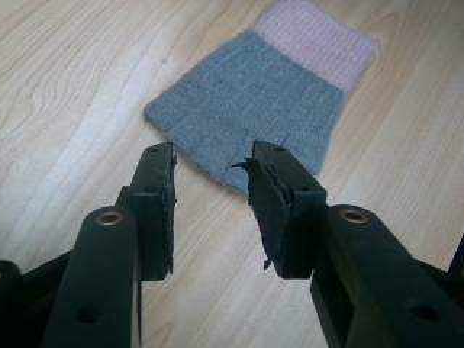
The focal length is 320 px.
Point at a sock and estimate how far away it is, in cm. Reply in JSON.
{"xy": [263, 92], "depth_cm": 22.0}
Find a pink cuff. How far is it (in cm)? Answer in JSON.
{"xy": [321, 44], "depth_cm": 24.3}
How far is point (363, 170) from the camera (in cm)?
21.3
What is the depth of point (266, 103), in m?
0.217
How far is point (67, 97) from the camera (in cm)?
20.8
